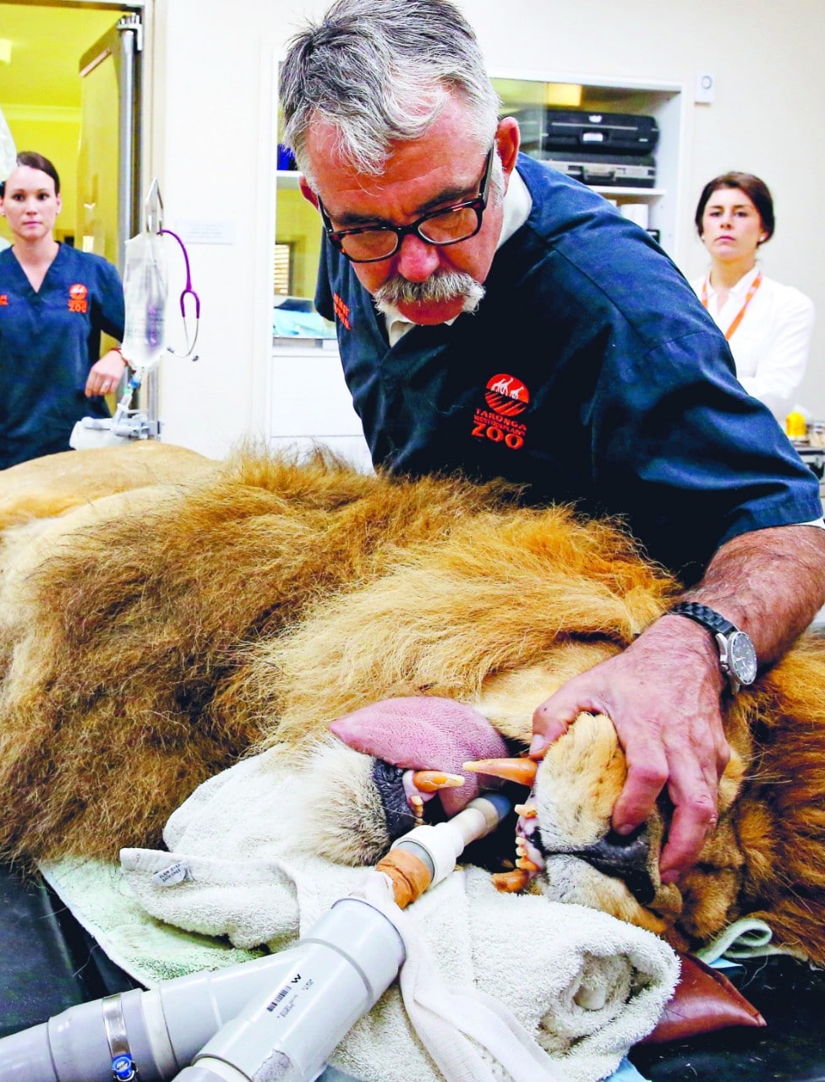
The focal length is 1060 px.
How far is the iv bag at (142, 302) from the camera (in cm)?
237.9
